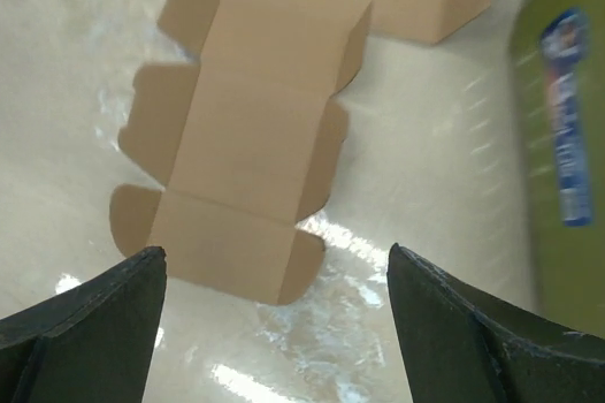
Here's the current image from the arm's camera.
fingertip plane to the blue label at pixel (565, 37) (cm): 14.9
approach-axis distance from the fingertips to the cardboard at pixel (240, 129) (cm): 17.9
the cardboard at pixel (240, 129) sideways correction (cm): 2.8 left
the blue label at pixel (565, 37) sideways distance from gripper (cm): 16.2 right
